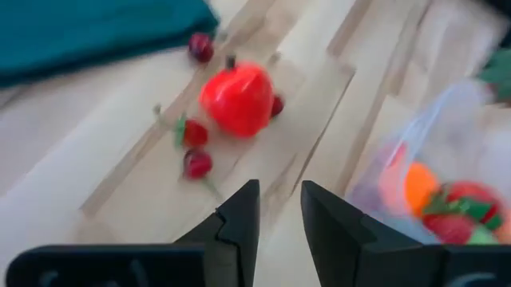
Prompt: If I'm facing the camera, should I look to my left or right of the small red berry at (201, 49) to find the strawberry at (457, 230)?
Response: left

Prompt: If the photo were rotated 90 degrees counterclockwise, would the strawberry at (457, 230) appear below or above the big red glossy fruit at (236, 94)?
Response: above

